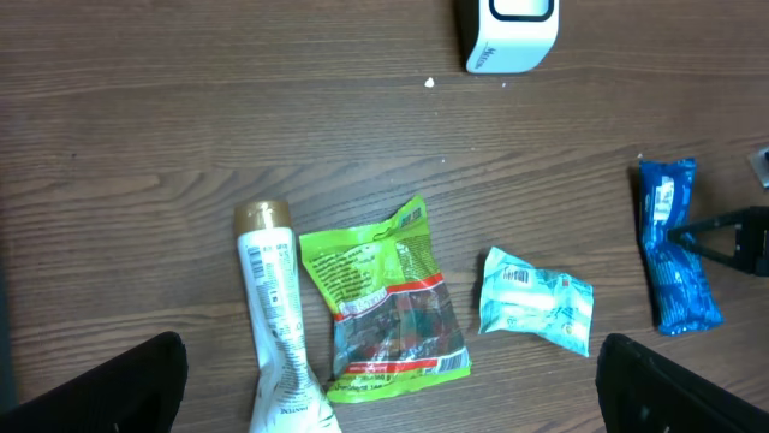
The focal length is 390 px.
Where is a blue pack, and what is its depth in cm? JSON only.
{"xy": [690, 313], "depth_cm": 41.1}
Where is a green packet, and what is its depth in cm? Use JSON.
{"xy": [401, 354], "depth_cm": 34.4}
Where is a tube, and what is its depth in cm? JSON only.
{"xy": [292, 407], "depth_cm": 30.0}
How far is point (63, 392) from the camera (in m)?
0.066
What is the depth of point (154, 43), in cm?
37.8
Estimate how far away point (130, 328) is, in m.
0.332
